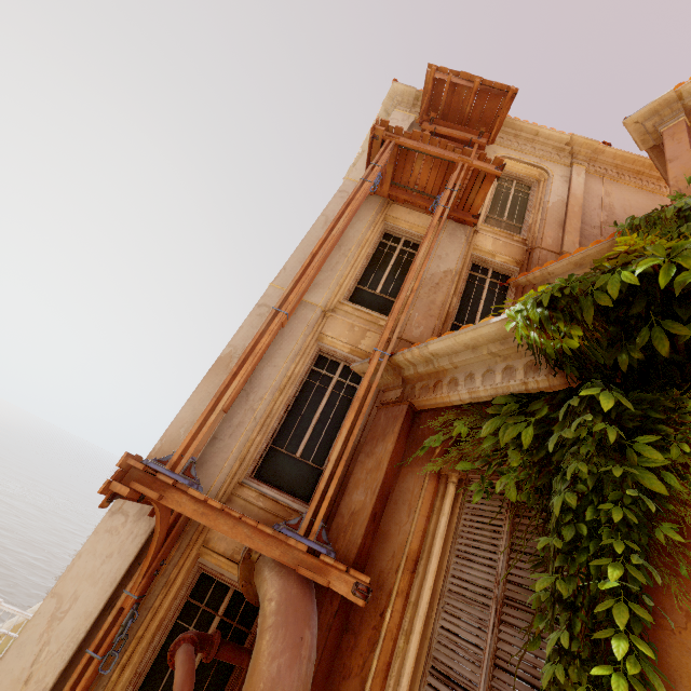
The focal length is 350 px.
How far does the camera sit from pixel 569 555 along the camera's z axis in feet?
7.37

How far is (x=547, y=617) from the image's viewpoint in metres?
2.25

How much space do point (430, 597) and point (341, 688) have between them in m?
1.10

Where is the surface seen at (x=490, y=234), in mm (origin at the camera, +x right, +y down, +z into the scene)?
(3560, -2713, 8469)

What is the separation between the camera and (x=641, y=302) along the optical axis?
2447 millimetres

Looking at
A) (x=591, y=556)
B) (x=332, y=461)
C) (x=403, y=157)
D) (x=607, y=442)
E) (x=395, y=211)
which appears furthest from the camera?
(x=395, y=211)

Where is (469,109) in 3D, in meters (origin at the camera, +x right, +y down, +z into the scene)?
(3.35, -6.39, 9.36)

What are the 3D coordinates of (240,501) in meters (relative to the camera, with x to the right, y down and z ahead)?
(-1.57, 2.33, 5.16)

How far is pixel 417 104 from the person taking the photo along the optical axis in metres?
10.6

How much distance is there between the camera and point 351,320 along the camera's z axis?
6895 millimetres

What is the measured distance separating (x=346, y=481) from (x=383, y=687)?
2.47 meters

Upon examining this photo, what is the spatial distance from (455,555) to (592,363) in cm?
217

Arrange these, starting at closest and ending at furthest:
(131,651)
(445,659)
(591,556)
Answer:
(591,556), (445,659), (131,651)

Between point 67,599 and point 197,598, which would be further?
point 197,598

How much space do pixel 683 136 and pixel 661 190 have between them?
369 centimetres

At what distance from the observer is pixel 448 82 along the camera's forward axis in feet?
29.2

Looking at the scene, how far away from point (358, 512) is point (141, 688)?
11.5 ft

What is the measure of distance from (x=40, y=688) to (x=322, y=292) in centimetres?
645

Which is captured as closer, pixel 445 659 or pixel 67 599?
pixel 445 659

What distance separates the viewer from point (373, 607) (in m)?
3.35

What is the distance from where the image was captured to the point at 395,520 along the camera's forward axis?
379cm

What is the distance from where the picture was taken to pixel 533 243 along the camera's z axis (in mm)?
8367

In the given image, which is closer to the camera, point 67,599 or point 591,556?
point 591,556
